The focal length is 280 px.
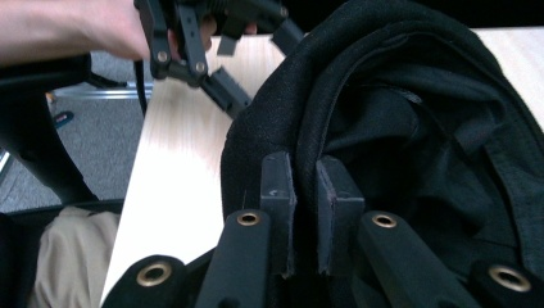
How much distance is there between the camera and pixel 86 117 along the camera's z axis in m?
1.106

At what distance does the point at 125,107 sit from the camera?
1132 millimetres

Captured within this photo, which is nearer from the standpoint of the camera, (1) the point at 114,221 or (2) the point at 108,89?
(1) the point at 114,221

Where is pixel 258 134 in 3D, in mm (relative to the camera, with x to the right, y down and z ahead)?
(-4, -7, 95)

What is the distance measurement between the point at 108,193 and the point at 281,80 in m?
1.033

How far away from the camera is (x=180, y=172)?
0.275 meters

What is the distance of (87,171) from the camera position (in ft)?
3.238

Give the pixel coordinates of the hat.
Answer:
(411, 128)

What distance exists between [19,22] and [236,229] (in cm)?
29.5

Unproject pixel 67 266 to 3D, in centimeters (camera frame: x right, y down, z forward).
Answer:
(-23.5, 13.0, 31.8)

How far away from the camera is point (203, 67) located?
181 millimetres

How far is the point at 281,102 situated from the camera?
93 millimetres

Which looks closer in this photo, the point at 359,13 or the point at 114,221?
the point at 359,13

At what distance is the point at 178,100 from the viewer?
12.73 inches

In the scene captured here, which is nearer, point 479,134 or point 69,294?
point 479,134

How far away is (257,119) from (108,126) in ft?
3.867

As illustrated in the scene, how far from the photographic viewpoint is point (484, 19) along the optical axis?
430mm

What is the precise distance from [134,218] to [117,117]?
1009mm
